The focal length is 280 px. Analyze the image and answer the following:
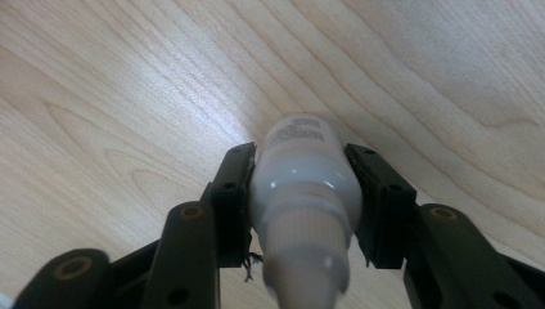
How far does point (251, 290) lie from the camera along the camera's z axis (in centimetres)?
15.0

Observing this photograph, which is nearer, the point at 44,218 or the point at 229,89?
the point at 229,89

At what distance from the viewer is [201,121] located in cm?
11.9

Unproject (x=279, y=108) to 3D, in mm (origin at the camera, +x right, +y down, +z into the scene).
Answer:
(3, -19, 115)

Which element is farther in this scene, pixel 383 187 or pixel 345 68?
pixel 345 68

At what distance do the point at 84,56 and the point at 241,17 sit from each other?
6.7 centimetres

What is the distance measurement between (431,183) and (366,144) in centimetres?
3.4

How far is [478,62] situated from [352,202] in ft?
0.256

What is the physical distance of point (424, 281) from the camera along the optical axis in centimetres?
6.3

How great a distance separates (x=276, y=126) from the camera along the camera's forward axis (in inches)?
4.06

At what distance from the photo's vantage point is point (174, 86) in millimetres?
115

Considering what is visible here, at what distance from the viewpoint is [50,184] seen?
0.137m

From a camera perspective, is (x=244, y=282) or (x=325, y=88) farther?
(x=244, y=282)

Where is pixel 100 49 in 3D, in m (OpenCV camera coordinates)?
(-0.069, -0.042, 0.112)

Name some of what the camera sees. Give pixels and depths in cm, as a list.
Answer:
- small white plastic bottle [302,174]: 7.2 cm

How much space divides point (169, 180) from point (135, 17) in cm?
6.9

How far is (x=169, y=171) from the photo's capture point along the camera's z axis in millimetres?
129

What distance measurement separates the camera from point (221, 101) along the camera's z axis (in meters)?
0.115
